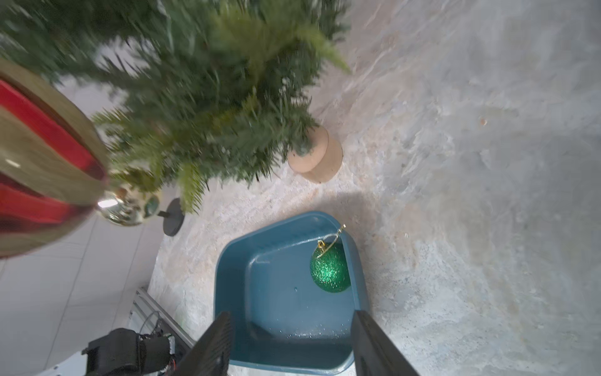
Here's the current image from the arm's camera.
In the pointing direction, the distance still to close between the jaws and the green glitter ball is 13.0 centimetres.
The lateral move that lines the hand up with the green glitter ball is 4.7 centimetres to the right.
